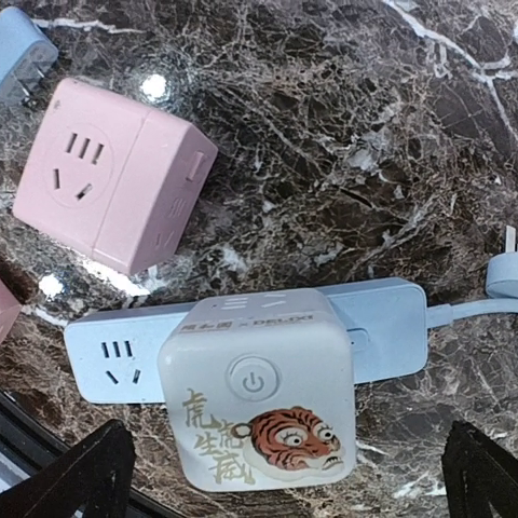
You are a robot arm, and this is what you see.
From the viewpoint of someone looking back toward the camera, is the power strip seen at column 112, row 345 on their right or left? right
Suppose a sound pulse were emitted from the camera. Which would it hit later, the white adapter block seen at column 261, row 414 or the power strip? the power strip
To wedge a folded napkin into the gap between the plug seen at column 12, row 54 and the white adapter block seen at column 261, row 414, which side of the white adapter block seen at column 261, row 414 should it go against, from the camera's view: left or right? left
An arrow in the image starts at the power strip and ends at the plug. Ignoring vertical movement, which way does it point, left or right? left
